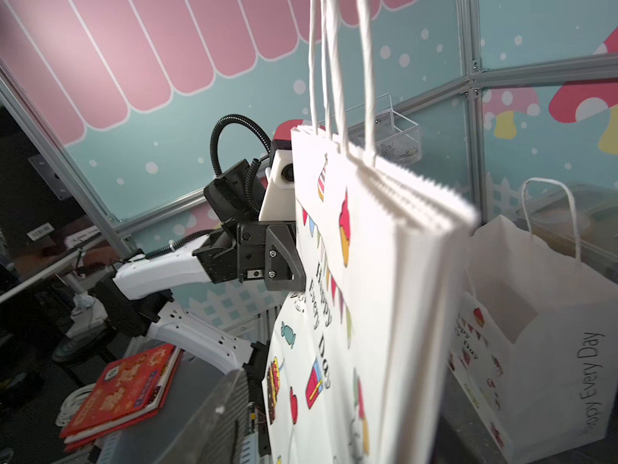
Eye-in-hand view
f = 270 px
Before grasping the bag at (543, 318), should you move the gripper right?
Yes
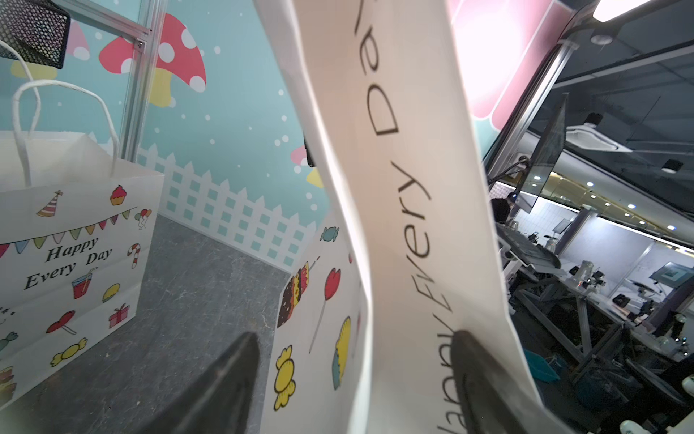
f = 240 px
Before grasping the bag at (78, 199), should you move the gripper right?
No
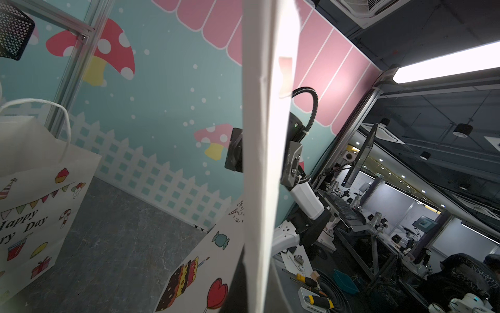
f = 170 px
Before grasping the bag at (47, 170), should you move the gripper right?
No
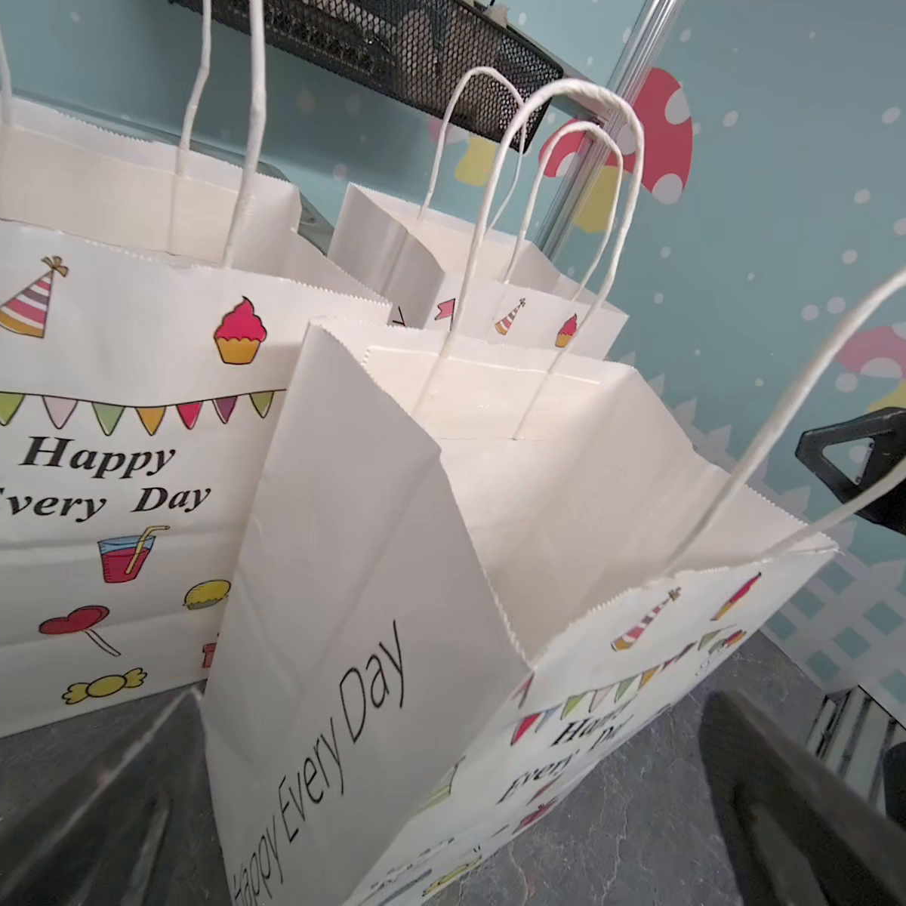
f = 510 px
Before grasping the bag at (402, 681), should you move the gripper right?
No
